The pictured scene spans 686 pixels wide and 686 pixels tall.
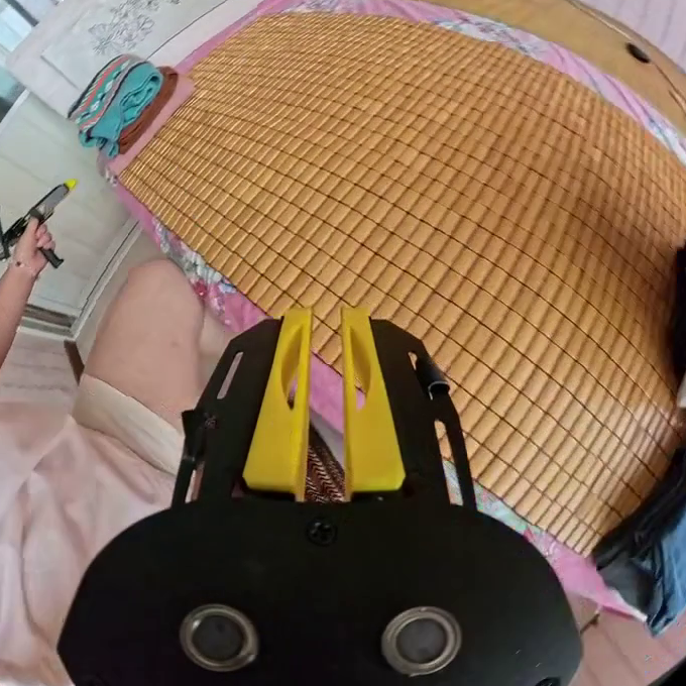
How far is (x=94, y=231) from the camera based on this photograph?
1073mm

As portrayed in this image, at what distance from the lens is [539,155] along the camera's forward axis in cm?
38.3

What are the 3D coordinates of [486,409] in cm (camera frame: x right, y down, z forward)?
(20.1, 9.6, 36.7)

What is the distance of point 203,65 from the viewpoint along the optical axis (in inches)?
23.97

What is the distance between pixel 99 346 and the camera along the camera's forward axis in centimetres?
38.5

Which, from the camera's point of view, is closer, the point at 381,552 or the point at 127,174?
the point at 381,552

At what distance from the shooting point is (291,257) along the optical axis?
1.466ft

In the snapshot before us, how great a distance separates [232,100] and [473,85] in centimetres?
61.6

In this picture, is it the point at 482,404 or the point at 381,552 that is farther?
the point at 482,404

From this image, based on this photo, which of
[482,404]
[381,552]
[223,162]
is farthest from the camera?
[223,162]

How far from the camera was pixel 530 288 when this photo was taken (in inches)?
14.54

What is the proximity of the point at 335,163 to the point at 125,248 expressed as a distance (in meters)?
1.49

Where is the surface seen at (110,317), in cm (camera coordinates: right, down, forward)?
(-43.0, -3.5, 41.4)

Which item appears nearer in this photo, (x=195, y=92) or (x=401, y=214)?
(x=401, y=214)

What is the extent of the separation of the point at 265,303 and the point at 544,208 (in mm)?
500

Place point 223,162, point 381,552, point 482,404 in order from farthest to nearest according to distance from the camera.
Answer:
point 223,162
point 482,404
point 381,552

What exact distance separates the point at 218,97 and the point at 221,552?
3.113 ft

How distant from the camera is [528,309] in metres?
0.37

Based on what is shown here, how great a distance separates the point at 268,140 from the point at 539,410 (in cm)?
70.2

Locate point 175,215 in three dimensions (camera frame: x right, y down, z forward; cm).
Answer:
(-37.4, -27.7, 51.5)

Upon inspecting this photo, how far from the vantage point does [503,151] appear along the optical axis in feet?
1.30

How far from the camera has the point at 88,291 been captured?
1.27 metres

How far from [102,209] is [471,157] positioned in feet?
5.45
